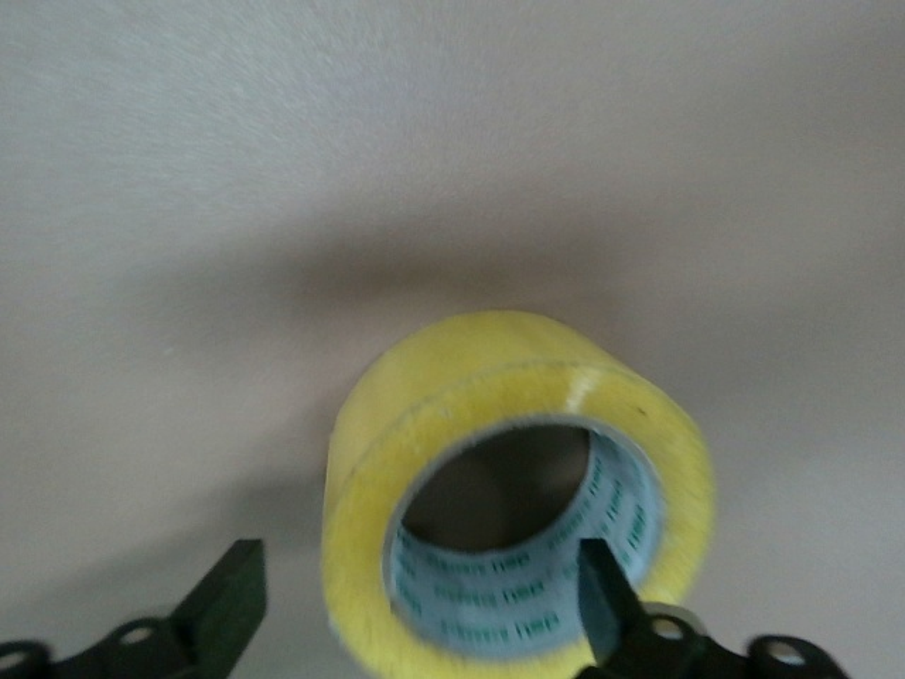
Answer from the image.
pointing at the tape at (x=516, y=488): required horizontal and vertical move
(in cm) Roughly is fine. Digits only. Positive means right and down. [3, -1]
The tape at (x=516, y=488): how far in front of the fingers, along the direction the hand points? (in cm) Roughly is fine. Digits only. 3
